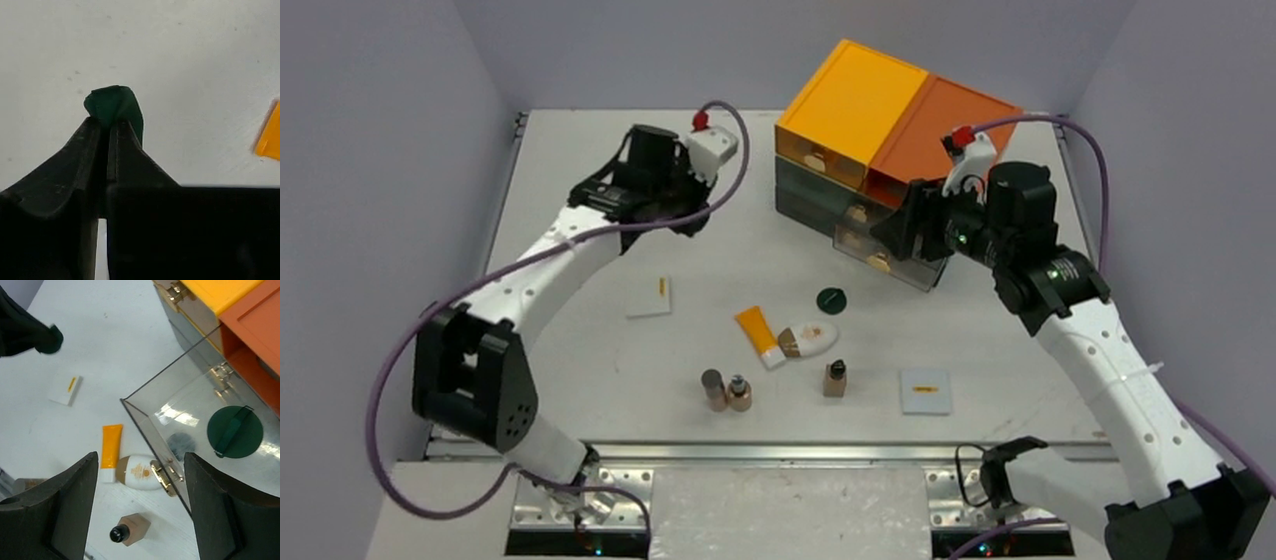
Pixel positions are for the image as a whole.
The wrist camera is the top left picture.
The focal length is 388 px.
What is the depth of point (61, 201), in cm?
7.1
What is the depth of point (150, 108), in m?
0.315
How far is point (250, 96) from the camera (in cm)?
30.7
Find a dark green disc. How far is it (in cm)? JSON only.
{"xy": [114, 108], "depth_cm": 13.3}
